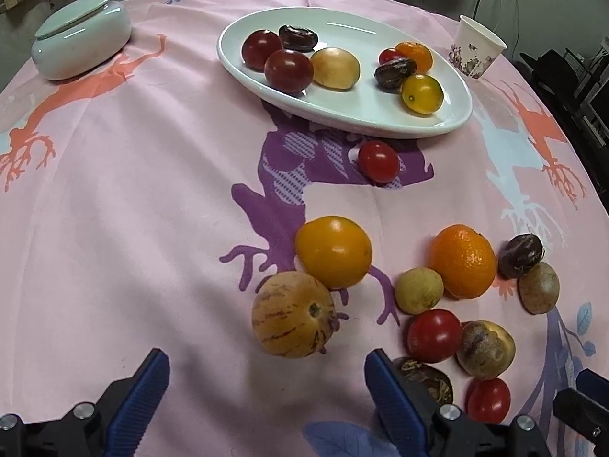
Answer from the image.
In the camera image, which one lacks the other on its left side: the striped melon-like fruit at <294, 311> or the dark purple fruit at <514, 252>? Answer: The striped melon-like fruit
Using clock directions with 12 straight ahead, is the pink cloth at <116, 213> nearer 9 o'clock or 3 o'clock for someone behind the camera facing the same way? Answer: 9 o'clock
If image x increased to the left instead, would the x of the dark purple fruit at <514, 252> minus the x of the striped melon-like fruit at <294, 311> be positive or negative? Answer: Negative
